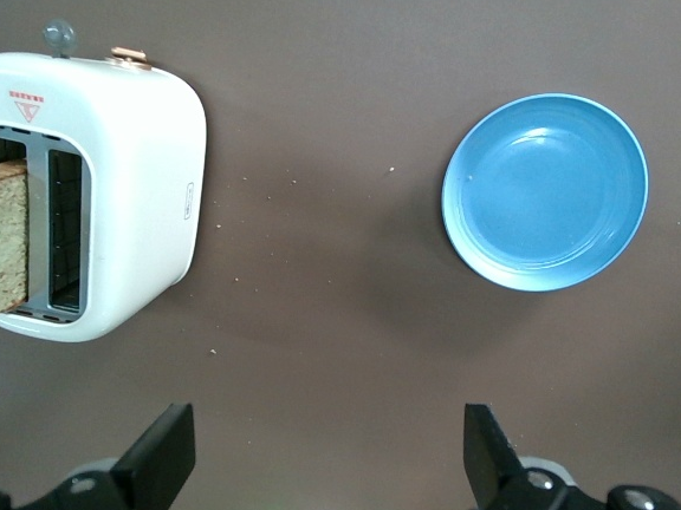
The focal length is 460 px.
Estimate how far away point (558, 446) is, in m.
0.561
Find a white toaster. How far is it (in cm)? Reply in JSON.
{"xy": [108, 131], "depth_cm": 32.1}
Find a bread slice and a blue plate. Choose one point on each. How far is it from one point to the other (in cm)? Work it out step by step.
Bread slice: at (2, 182), depth ≈ 31.6 cm
Blue plate: at (546, 184), depth ≈ 46.4 cm
Offset in the image plane ≈ 43.9 cm
Depth offset = 46.4 - 31.6 = 14.8 cm
Total distance = sqrt(offset in the image plane^2 + depth offset^2) = sqrt(43.9^2 + 14.8^2) = 46.3 cm
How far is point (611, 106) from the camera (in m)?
0.445
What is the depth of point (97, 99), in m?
0.316
